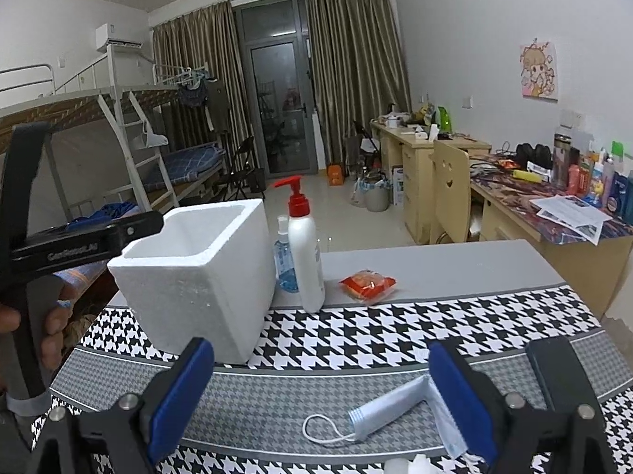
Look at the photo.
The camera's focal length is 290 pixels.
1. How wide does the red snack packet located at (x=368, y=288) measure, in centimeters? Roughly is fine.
The red snack packet located at (x=368, y=288): about 8 centimeters.
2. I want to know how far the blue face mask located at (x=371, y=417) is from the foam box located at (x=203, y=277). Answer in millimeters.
212 millimeters or so.
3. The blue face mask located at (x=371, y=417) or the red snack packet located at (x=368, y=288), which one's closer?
The closer one is the blue face mask.
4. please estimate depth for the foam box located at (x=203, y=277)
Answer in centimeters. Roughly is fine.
Approximately 28 centimeters.
